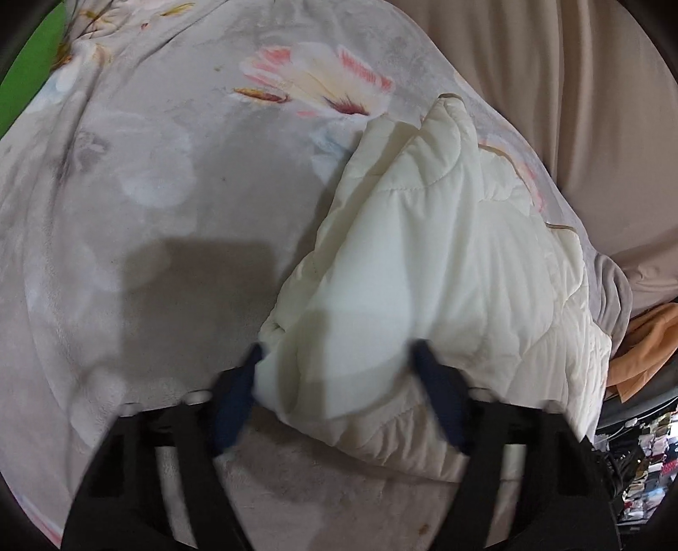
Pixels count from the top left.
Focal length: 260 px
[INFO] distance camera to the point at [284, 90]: 211 millimetres.
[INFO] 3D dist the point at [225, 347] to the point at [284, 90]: 241 millimetres.
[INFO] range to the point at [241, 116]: 178 millimetres.
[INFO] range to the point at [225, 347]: 124 millimetres.
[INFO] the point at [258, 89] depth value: 197 millimetres.
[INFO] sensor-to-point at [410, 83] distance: 308 millimetres.
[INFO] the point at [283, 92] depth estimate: 209 millimetres.
